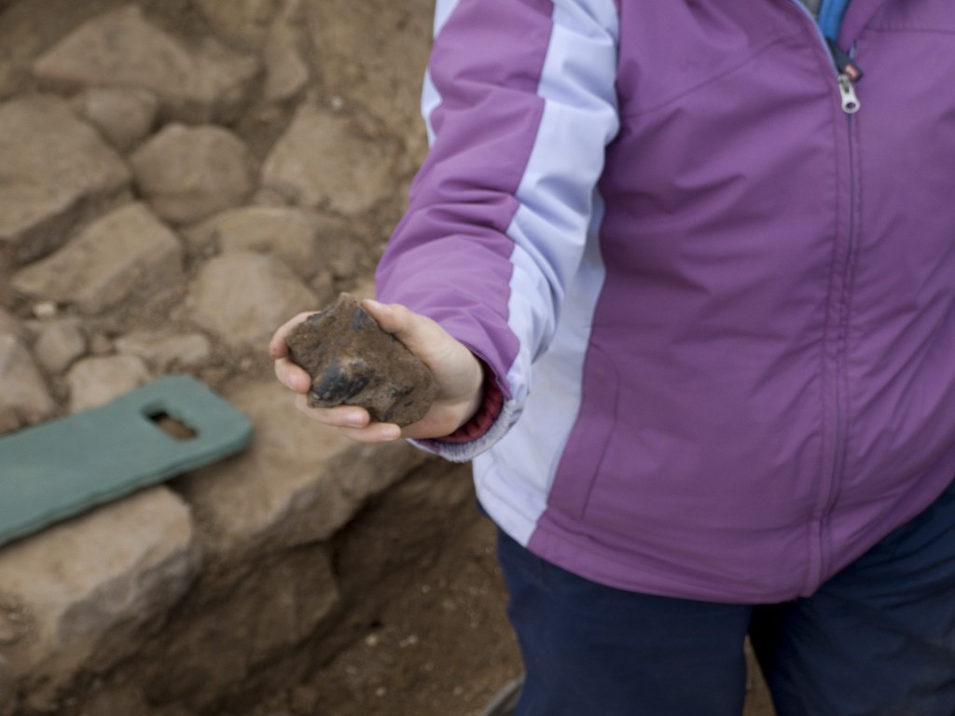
Taking its longest dimension, the rough dark rock measures about 3.7in.
Straight-line distance, the zipper pull at [846, 77] to the rough dark rock at [360, 364]: 16.6in.
The depth of the red knit cuff is 45.3in.
The length of the zipper pull at [846, 77] is about 2.1in.
